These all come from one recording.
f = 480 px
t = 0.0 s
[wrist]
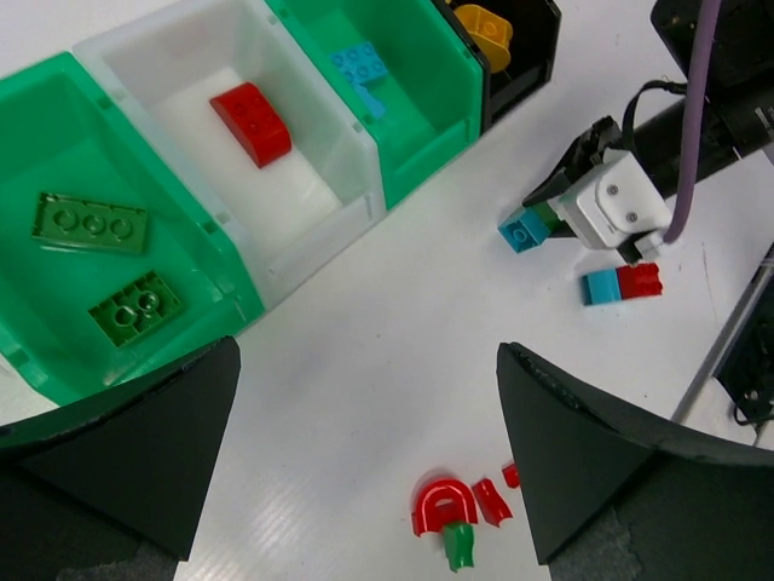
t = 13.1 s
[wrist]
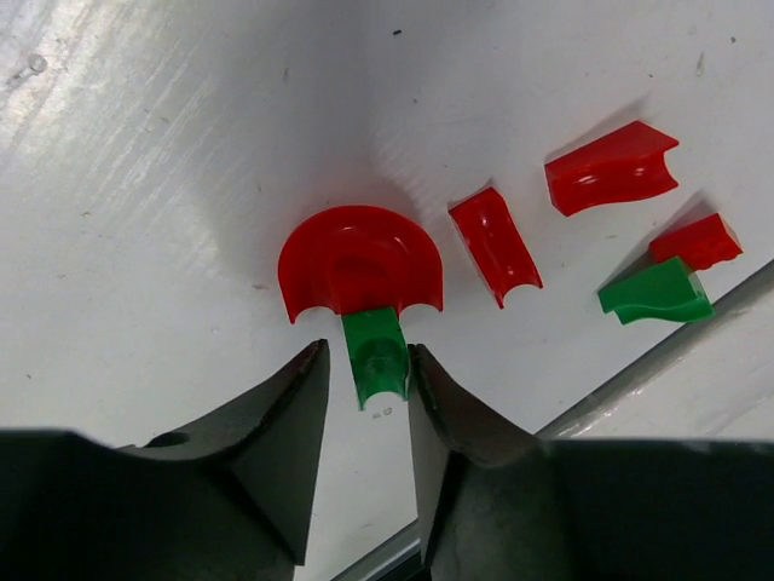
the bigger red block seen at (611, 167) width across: 2.1 cm
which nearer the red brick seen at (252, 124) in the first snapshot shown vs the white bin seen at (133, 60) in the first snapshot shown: the white bin
